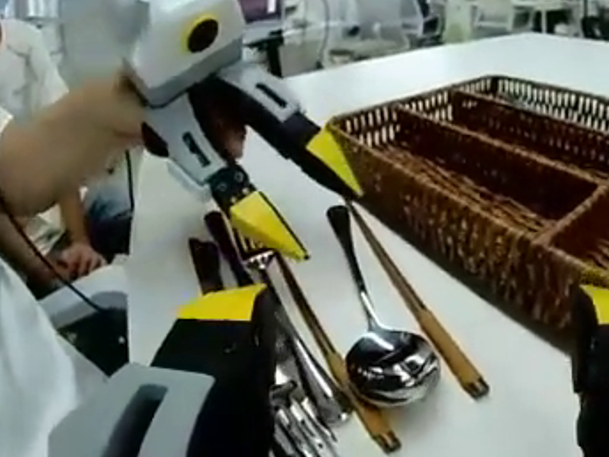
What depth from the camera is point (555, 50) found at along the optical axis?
28.05 inches

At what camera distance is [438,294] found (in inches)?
8.49

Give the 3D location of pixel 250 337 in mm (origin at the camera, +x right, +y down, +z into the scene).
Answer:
(-15, 27, 91)

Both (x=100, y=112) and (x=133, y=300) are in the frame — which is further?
(x=133, y=300)

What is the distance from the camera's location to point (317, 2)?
3489 mm

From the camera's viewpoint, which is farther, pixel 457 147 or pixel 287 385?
pixel 457 147

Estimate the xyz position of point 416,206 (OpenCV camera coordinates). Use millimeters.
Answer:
(75, -14, 245)

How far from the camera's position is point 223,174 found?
218 millimetres

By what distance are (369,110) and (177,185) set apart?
238 millimetres

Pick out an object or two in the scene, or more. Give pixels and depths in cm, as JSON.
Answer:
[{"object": "wooden handle", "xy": [422, 303], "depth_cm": 21.0}, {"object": "spoon", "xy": [392, 362], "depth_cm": 15.7}]

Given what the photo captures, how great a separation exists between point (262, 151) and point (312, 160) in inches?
9.82

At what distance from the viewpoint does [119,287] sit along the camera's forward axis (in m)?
0.451

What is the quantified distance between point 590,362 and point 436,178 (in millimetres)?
267

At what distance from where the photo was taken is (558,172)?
0.207 metres

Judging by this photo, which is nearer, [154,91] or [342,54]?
[154,91]

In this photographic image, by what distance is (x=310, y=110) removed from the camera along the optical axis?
576mm

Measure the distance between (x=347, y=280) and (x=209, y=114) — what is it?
14.3 cm

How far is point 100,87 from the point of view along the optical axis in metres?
0.221
